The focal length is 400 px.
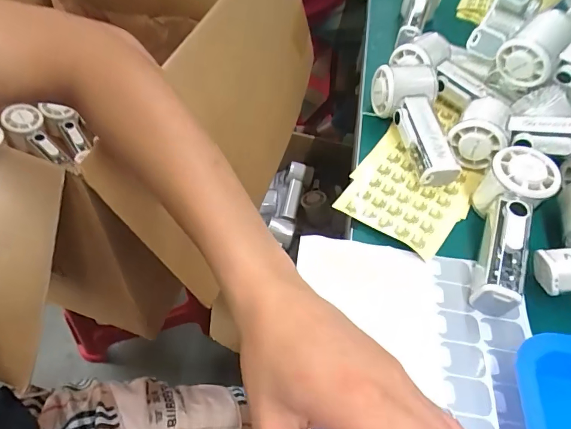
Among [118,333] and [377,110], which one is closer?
[377,110]

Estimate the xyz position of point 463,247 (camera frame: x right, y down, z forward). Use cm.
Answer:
(16.4, 3.0, 36.7)

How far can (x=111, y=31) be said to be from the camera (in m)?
0.284

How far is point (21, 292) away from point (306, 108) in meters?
1.325

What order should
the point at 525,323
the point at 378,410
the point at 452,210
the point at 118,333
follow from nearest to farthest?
1. the point at 378,410
2. the point at 525,323
3. the point at 452,210
4. the point at 118,333

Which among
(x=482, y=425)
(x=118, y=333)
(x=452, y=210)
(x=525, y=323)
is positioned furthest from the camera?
(x=118, y=333)

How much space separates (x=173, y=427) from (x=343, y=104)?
3.599 feet

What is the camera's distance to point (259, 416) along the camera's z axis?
0.612 feet

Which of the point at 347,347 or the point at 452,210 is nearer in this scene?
the point at 347,347

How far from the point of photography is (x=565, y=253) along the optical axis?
33.0cm

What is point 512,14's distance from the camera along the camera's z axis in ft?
1.793

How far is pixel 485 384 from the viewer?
29.5cm

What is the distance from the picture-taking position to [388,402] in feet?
0.533

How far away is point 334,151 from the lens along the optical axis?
2.940 feet

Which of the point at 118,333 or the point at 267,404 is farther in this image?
the point at 118,333

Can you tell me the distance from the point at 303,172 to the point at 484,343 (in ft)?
2.192

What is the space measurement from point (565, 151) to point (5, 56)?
457mm

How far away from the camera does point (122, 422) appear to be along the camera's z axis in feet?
1.360

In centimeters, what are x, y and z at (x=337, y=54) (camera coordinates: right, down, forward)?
(14.2, -43.1, 107.5)

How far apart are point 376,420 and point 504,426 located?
0.599 ft

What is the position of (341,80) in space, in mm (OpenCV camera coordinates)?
(171, -409, 1214)

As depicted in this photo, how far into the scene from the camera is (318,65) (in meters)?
1.299

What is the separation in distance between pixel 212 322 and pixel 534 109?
0.612 metres
